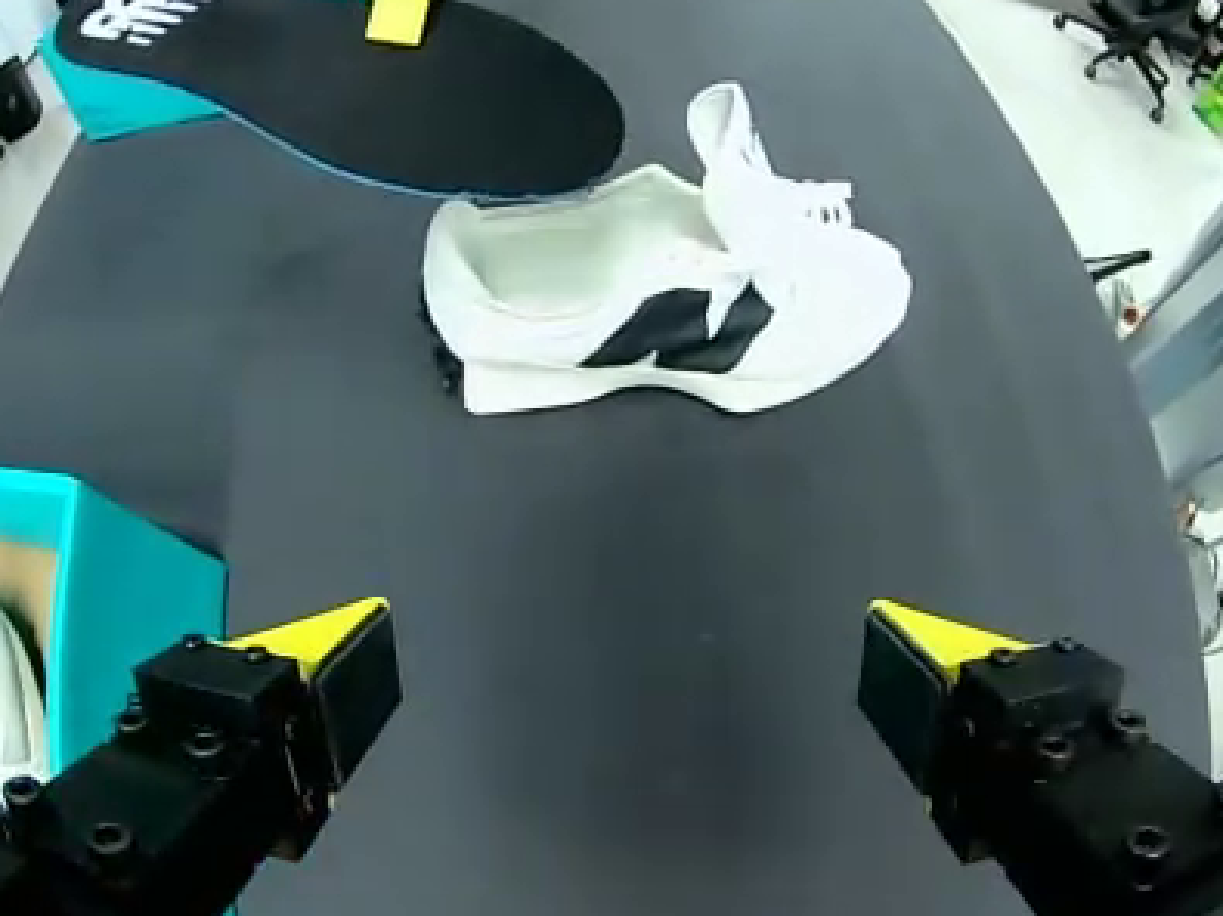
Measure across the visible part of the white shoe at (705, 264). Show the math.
True span ≈ 23.9 cm
Edge pixels: (465, 371), (847, 202)
Span in the image = √((847 - 465)² + (371 - 202)²) = 418 px
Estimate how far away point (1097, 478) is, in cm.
38.0
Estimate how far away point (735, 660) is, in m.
0.32
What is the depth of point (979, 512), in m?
0.36
